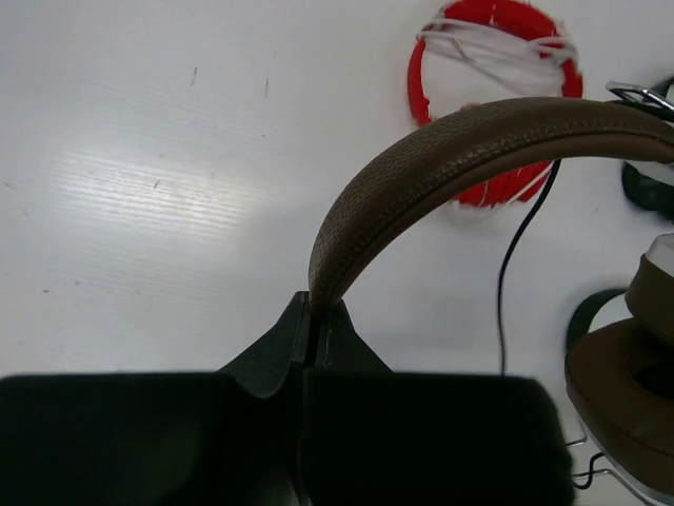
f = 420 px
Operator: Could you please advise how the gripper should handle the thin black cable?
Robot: Gently, without pulling or snagging it.
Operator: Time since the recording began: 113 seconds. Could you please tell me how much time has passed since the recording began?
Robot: 113 seconds.
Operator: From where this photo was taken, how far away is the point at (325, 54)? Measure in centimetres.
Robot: 38.7 centimeters
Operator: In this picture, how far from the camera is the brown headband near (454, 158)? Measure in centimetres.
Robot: 10.3 centimeters
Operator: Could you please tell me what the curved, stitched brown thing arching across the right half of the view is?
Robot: A headphone headband.
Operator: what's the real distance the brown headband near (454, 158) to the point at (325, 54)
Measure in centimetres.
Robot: 33.1 centimeters
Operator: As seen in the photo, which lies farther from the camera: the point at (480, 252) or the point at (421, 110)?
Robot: the point at (480, 252)
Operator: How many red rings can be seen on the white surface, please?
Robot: One.
